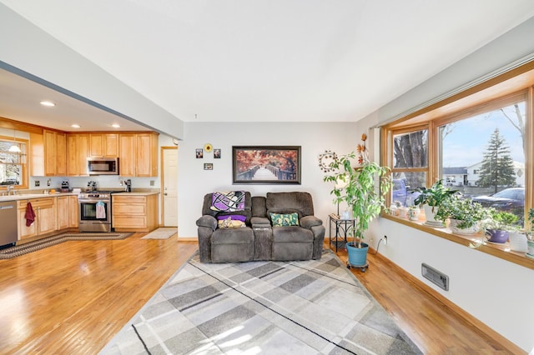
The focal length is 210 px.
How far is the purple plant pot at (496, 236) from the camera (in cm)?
172.7
